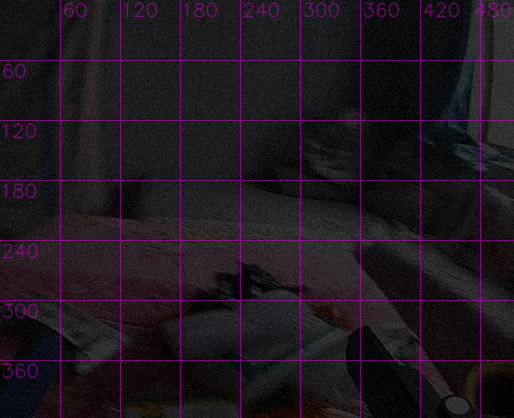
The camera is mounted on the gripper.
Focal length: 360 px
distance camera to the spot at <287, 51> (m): 2.15
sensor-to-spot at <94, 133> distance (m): 1.53
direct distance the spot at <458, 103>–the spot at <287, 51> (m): 1.14
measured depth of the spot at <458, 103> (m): 1.89
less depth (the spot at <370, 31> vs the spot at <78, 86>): spot at <78, 86>
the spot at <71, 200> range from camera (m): 1.51
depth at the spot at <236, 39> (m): 2.04
